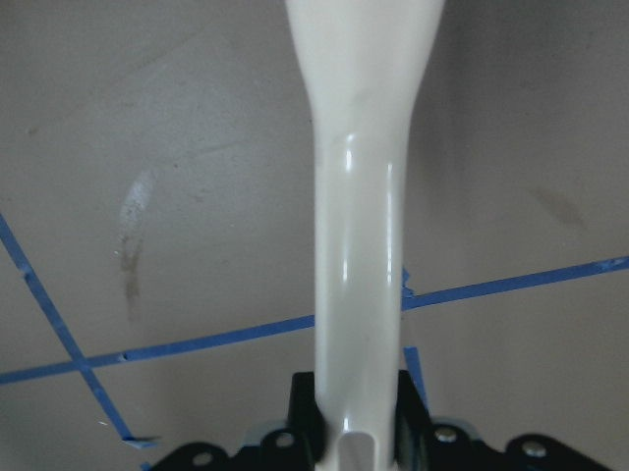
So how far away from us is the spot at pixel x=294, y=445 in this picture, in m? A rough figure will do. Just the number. 0.11
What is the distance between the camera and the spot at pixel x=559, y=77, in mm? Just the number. 251
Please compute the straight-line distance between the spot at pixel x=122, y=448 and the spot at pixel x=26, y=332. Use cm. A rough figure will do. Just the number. 13
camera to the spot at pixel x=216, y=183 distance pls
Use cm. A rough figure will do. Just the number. 28
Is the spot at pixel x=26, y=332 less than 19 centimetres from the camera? nope
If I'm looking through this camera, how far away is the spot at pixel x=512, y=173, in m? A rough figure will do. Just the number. 0.28
